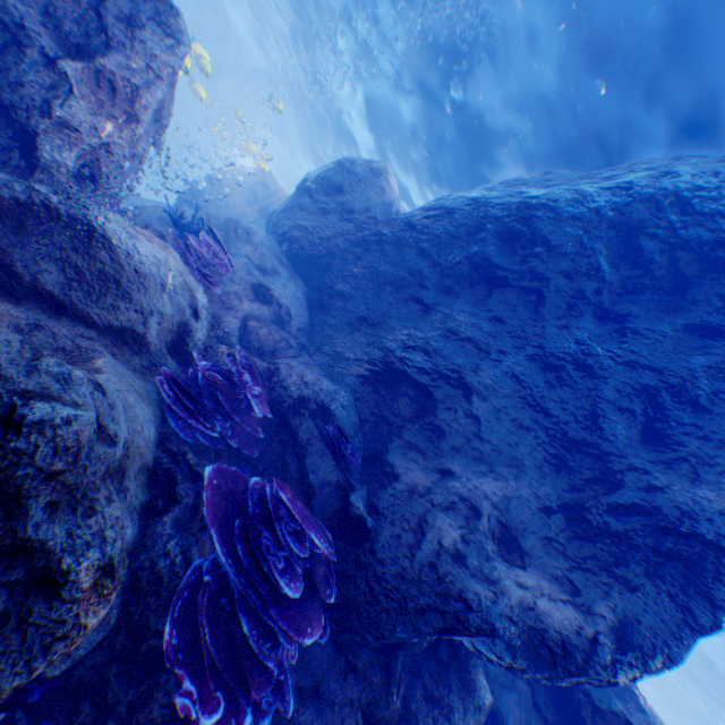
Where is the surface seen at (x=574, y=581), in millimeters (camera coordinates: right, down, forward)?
(2477, 2556, 4227)

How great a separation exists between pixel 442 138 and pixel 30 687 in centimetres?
1672

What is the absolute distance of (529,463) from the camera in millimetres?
5391

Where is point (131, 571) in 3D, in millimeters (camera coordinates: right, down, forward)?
(-1956, 1774, 3076)

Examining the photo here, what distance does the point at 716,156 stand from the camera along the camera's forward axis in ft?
23.1

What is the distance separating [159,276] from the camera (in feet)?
13.7

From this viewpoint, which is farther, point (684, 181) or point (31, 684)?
point (684, 181)

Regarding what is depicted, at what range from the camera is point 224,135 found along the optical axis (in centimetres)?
1516

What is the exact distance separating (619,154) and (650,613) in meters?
9.44

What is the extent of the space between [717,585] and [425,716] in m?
3.60

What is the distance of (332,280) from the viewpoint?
805 centimetres

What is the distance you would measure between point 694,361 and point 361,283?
18.9 feet

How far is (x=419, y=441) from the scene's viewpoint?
5.62m

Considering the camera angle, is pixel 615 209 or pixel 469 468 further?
pixel 615 209

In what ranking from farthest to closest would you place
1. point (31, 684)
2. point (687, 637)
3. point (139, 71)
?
1. point (139, 71)
2. point (687, 637)
3. point (31, 684)

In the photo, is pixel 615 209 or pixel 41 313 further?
pixel 615 209

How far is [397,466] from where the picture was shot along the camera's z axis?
5.29 metres

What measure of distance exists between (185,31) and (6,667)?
6.99 m

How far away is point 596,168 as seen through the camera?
9.28 metres

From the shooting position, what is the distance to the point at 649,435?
544 cm

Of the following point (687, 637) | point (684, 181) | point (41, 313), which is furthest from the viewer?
point (684, 181)

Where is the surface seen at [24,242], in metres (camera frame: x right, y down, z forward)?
(-3.30, -1.16, 3.53)

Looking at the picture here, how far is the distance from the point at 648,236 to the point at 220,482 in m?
7.37
